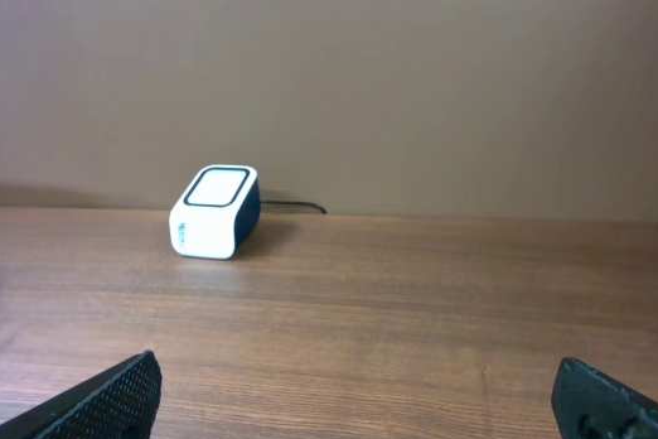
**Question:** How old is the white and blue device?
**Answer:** Can't tell from the photo.

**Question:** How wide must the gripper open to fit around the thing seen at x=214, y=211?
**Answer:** Approximately 0.108 m.

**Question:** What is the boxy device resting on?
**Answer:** The boxy device is on a wooden surface.

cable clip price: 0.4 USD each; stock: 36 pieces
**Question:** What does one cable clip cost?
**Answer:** One cable clip costs 0.4 USD.

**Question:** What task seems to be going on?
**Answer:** The gripper is open over a wooden surface, perhaps about to approach an object, but the exact task isn't clear.

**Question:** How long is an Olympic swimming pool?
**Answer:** 50 metres.

